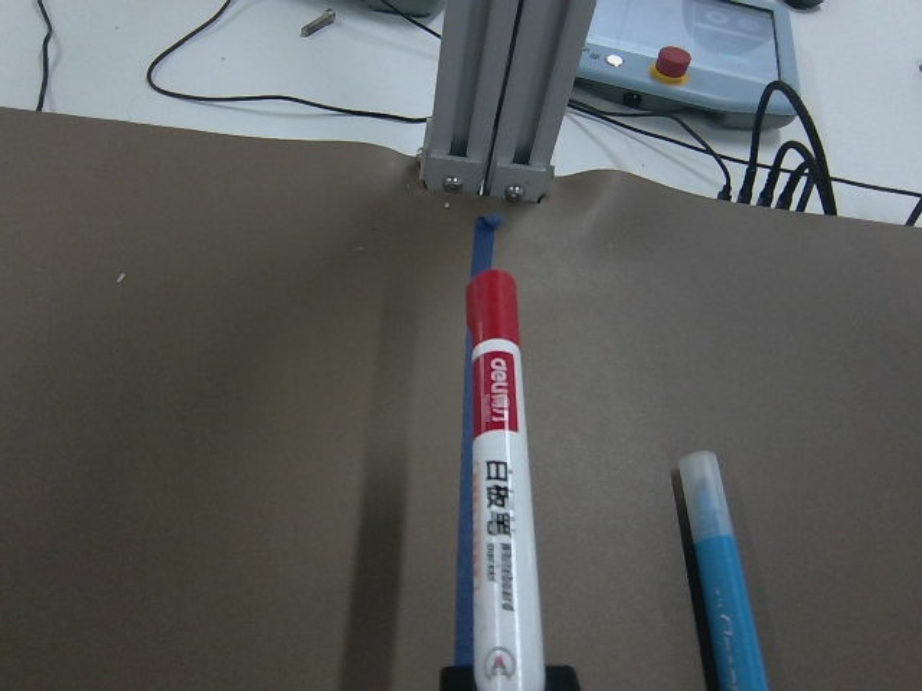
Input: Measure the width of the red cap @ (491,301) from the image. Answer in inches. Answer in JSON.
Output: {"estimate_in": 0.6}
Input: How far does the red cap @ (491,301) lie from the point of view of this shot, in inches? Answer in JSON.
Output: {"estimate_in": 8.3}
